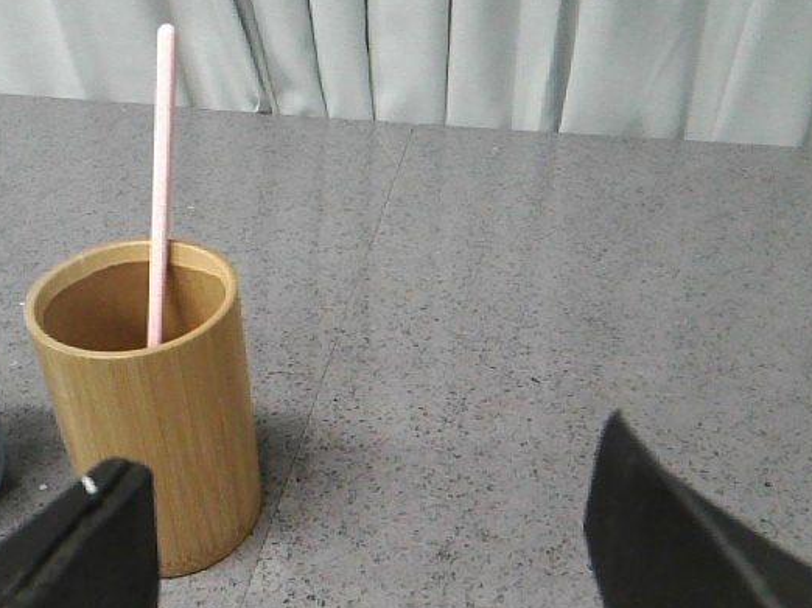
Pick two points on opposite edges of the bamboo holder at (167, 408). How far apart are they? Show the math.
Actual span ≈ 14.9 cm
Opposite edges: (113, 244), (215, 561)
Span in the image = √((215 - 113)² + (561 - 244)²) = 333 px
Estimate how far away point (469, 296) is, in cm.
51.9
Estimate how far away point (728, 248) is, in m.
0.562
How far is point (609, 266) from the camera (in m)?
0.546
